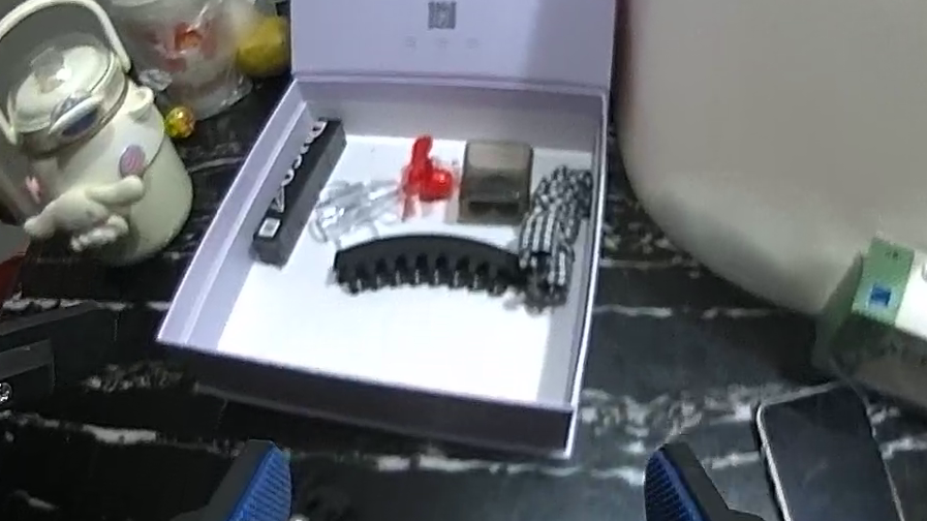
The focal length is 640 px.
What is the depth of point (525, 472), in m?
0.32
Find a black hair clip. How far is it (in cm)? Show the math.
Location: (420, 258)
Edges: (334, 263), (519, 264)
Apparent size = √((519 - 334)² + (264 - 263)²) = 185 px
True size ≈ 11.1 cm
Depth = focal length · true size / apparent size = 640 · 11.1 / 185 = 38.4 cm
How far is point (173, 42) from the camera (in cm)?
44.9
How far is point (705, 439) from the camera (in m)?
0.32
